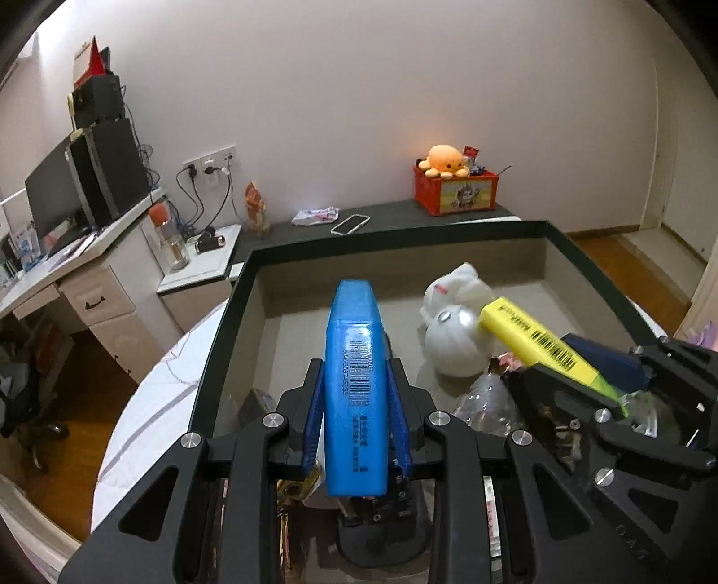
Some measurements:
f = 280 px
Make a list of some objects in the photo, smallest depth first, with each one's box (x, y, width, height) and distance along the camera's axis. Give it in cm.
clear plastic bottle: [454, 358, 66, 79]; 12.4 cm
white plush toy: [420, 263, 74, 114]; 14.3 cm
clear plastic bottle: [149, 202, 41, 71]; 86.4 cm
orange octopus plush: [418, 145, 51, 35]; 90.8 cm
black plastic device: [195, 235, 31, 19]; 95.2 cm
red storage box: [414, 166, 85, 49]; 97.6 cm
white smartphone: [330, 214, 40, 21]; 104.7 cm

